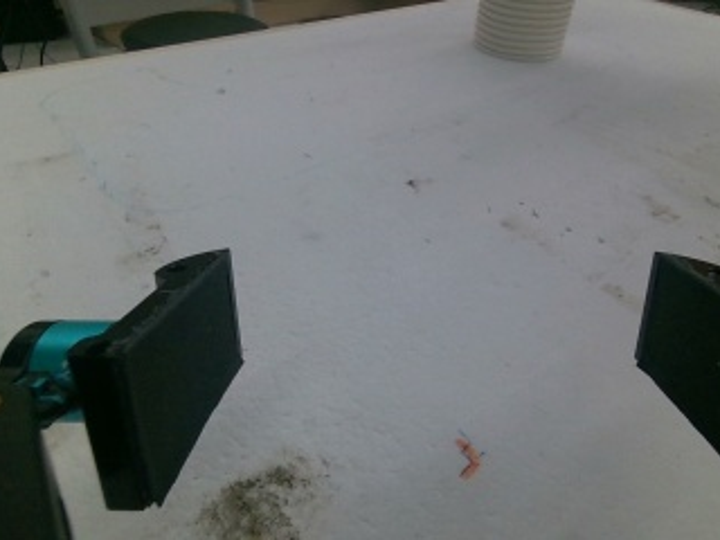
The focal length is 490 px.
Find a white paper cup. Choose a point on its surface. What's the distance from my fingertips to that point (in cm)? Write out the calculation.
Where the fingertips would meet: pixel (435, 302), depth ≈ 11.4 cm
White paper cup: pixel (520, 25), depth ≈ 36.2 cm
Ahead = object depth - fingertip depth = 36.2 - 11.4 = 24.8 cm
Right of the fingertips ≈ 8.5 cm
Down from the fingertips ≈ -19.0 cm
Distance = √(ahead² + right² + down²) = √(24.8² + 8.5² + (-19.0)²) = 32.4 cm
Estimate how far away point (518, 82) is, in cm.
35.0
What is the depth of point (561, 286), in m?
0.187
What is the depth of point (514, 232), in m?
0.211
